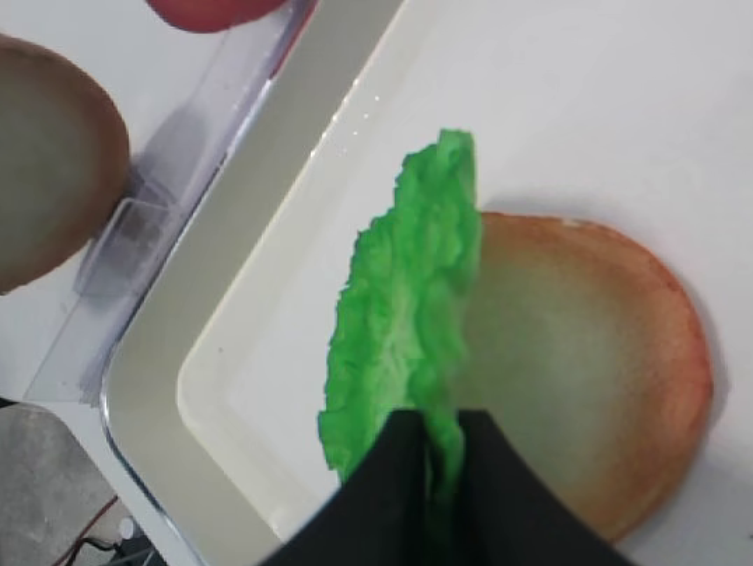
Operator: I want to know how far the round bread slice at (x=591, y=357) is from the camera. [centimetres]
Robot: 17.3 centimeters
